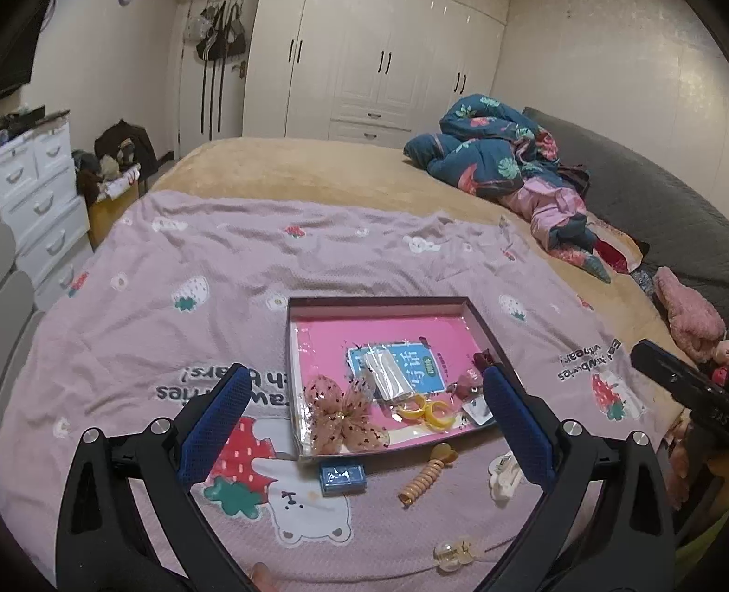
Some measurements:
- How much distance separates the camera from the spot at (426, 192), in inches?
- It's about 40.5 in away.
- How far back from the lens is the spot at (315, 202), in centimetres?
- 75.3 cm from the camera.
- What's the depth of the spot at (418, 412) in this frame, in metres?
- Estimated at 0.316 m.
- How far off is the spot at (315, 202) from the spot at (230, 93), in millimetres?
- Around 2629 mm, point to point.
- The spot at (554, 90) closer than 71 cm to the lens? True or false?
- false
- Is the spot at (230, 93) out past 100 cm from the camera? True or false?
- true
